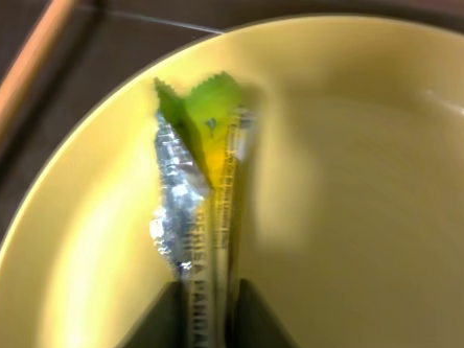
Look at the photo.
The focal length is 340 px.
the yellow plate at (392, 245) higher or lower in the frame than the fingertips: higher
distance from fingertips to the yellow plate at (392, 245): 60 millimetres
